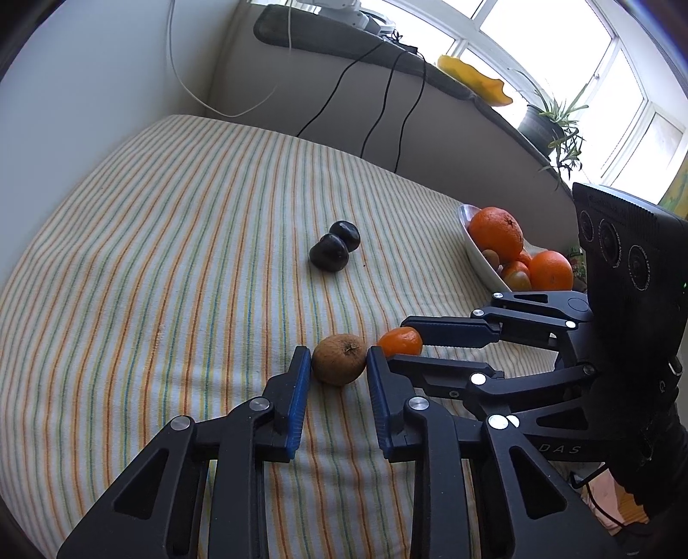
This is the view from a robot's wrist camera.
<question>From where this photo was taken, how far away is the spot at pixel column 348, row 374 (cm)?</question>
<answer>Somewhere near 11.6 cm.</answer>
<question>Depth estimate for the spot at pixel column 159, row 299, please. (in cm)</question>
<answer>Its depth is about 11.5 cm.</answer>
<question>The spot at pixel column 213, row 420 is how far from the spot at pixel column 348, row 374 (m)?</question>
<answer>Just about 0.065 m.</answer>
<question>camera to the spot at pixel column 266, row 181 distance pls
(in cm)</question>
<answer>It's about 21.7 cm away.</answer>
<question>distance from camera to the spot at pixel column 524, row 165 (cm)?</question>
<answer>It's 49.4 cm away.</answer>
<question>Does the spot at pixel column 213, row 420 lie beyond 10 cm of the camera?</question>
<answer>nope</answer>
